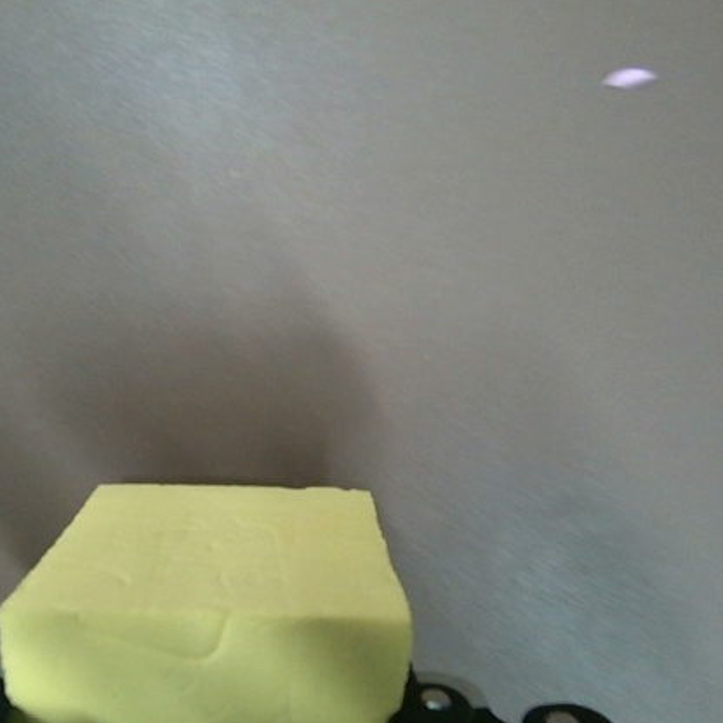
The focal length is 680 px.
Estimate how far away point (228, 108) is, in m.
0.16
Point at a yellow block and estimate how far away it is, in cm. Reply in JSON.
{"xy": [207, 638], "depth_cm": 10.3}
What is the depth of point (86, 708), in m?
0.11
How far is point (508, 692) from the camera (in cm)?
18.7
